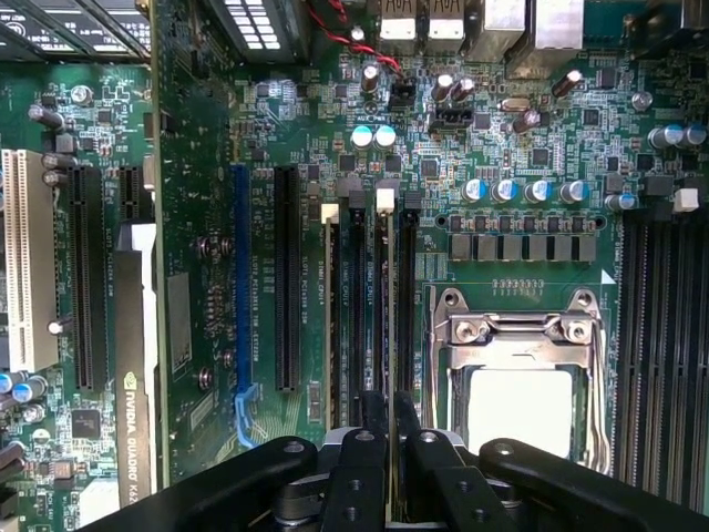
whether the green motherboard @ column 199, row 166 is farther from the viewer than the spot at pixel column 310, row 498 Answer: yes
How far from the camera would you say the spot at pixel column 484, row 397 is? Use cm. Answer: It's about 17.7 centimetres away.
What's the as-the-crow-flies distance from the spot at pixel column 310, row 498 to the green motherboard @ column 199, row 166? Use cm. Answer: Close to 9.8 centimetres.
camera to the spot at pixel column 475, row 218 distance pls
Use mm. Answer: The camera is 179 millimetres from the spot at pixel column 475, row 218.
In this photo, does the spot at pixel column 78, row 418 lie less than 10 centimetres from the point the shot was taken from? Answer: no
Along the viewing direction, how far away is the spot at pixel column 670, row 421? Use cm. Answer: 18.5 centimetres.
